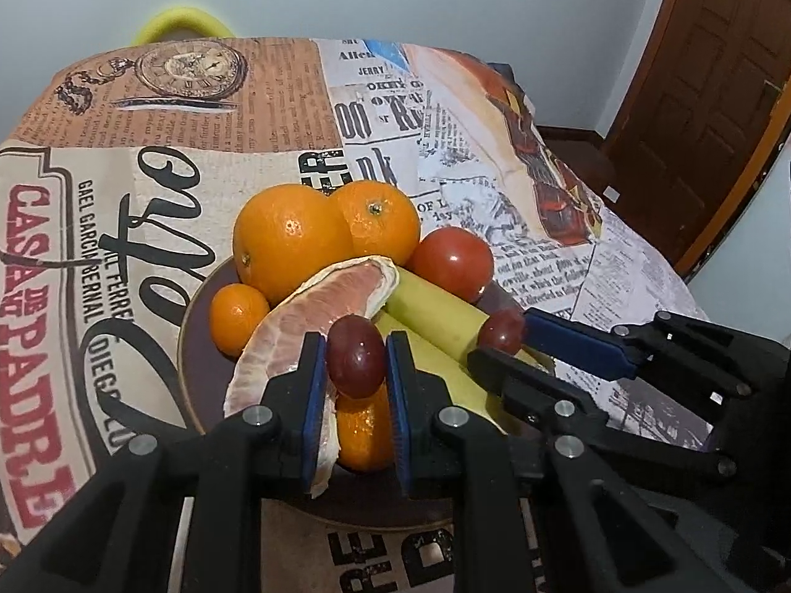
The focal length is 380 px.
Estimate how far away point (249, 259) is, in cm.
17.6
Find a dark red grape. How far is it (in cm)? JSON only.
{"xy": [356, 349], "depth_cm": 11.2}
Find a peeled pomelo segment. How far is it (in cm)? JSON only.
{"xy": [359, 285], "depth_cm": 15.9}
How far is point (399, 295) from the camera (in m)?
0.19
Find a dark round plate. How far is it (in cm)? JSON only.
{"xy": [356, 499], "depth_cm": 12.0}
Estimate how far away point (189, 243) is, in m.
0.24
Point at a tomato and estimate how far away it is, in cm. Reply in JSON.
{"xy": [452, 257], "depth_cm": 21.0}
